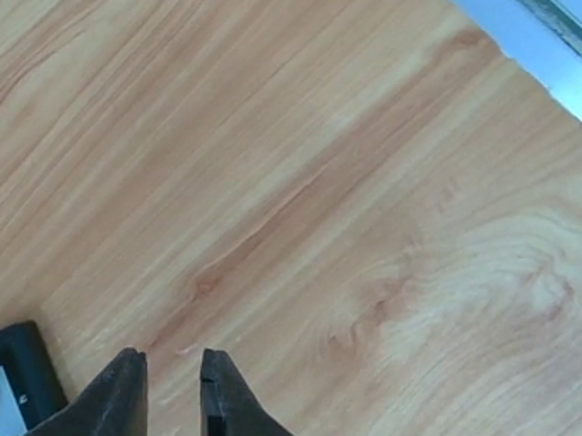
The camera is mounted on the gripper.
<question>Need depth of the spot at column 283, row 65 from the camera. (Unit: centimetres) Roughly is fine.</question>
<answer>30</answer>
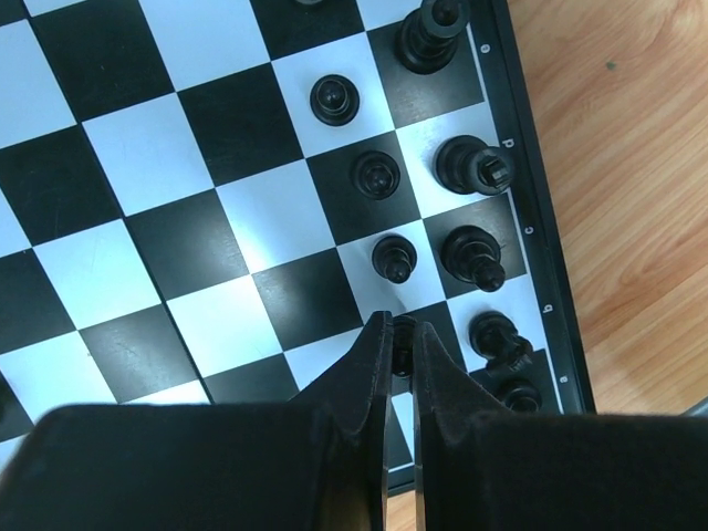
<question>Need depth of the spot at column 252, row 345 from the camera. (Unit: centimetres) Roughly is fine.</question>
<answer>18</answer>
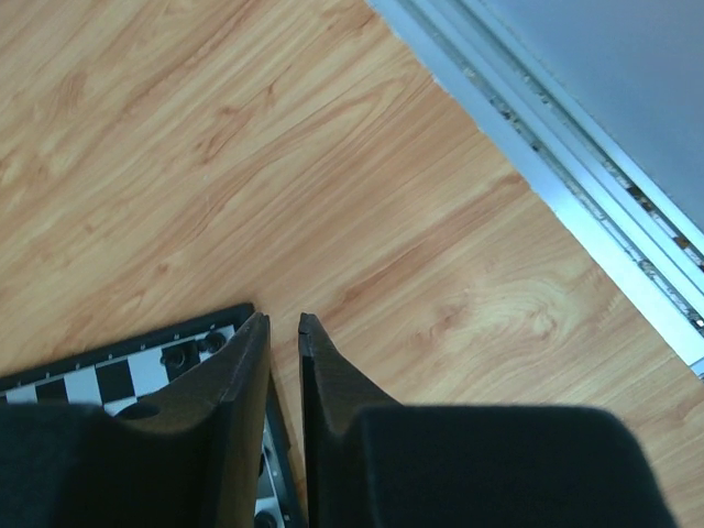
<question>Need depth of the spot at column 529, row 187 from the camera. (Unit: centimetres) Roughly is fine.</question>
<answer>34</answer>
